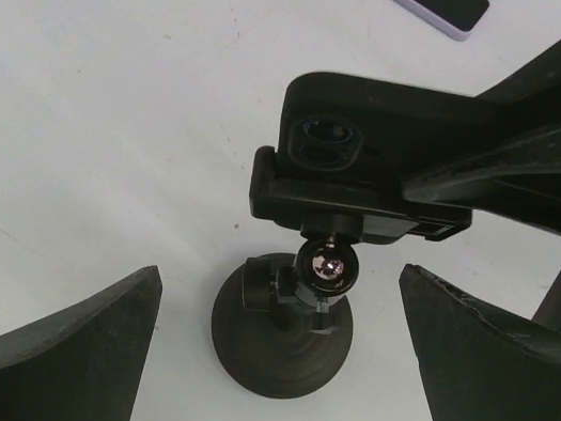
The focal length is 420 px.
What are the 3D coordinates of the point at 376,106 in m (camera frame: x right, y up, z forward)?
(0.027, 0.029, 0.118)

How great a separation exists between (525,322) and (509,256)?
0.334 meters

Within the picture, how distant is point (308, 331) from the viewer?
0.323 metres

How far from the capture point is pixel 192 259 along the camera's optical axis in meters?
0.347

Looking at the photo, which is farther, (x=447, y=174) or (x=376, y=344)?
(x=376, y=344)

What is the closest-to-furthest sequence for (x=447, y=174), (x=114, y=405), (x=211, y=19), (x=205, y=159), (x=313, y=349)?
(x=114, y=405)
(x=447, y=174)
(x=313, y=349)
(x=205, y=159)
(x=211, y=19)

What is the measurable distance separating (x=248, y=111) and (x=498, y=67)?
11.55 inches

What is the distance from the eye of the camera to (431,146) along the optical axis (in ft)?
0.428

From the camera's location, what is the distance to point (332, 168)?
15.2cm

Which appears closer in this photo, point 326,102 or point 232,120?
point 326,102

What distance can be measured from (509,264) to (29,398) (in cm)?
40.1

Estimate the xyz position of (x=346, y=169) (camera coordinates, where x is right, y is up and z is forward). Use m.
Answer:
(0.024, 0.015, 0.152)

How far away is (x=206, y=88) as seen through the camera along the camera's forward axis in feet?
1.350

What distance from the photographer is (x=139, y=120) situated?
390 mm

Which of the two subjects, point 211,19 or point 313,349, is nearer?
point 313,349

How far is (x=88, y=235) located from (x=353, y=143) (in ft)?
0.919

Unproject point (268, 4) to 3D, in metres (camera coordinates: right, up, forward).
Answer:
(-0.013, 0.227, 0.462)

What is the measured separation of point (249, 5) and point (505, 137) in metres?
0.404

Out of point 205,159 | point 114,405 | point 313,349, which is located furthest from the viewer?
point 205,159

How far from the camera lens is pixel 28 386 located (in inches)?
2.93

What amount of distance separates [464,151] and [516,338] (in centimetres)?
6.6

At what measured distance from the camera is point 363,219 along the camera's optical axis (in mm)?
175

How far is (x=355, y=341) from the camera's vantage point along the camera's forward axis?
1.109 ft
